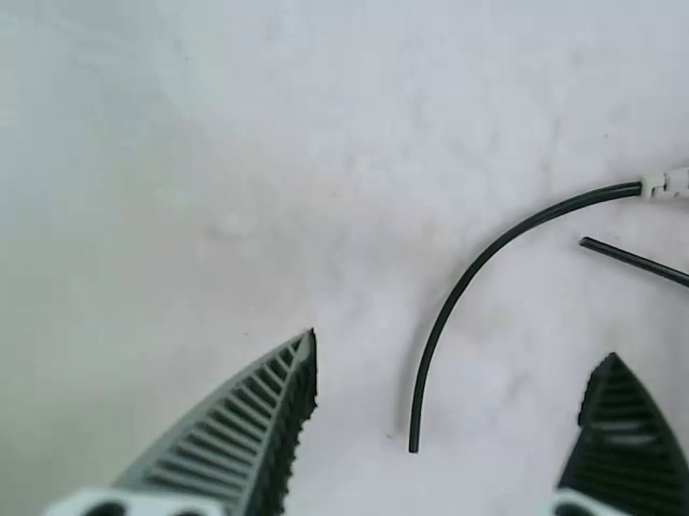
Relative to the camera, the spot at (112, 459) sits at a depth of 6.5 inches.
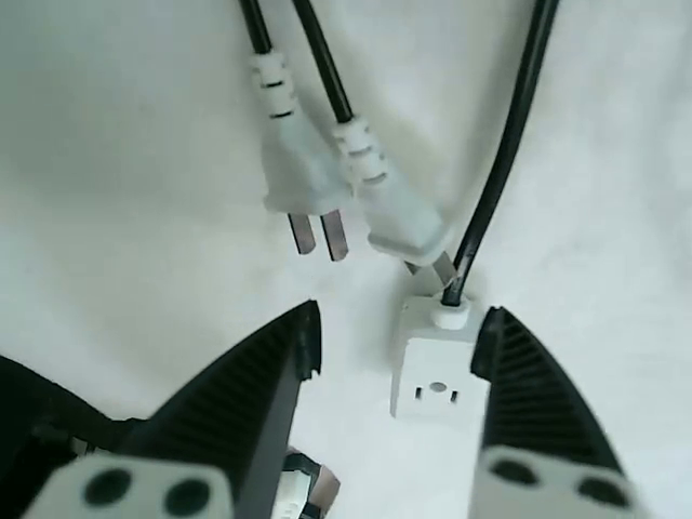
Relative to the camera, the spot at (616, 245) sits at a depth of 5.4 inches.
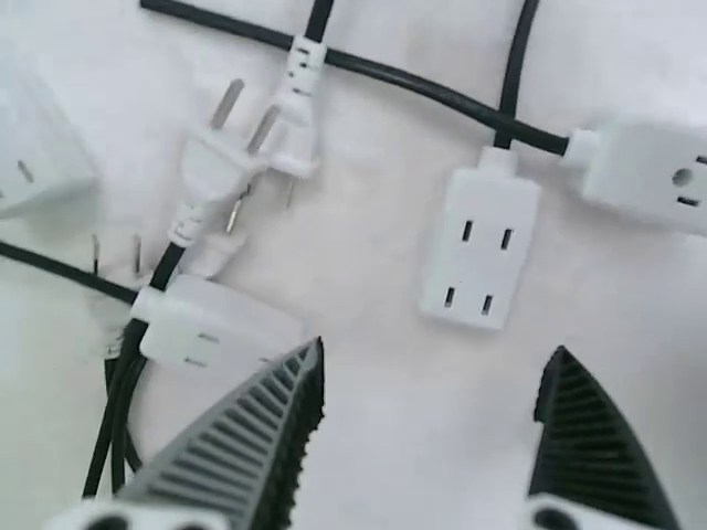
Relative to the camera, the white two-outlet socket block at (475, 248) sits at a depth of 6.6 inches.
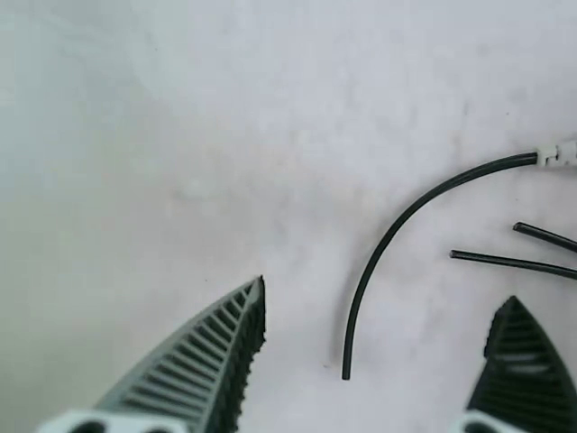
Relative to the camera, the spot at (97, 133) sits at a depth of 6.7 inches.
